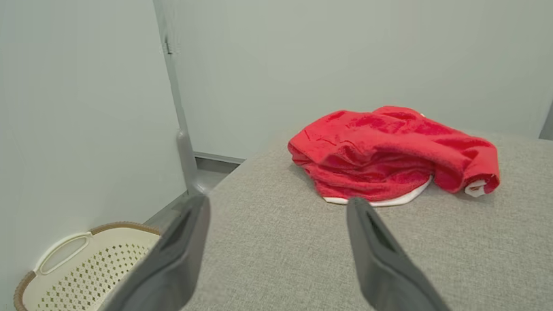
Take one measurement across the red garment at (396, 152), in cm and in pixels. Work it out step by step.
True size ≈ 21.2 cm
Edges: (293, 160), (493, 145)
Apparent size = √((493 − 293)² + (160 − 145)²) = 201 px
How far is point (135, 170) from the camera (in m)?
0.73
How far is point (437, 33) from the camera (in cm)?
69.6
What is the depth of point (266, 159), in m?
0.45
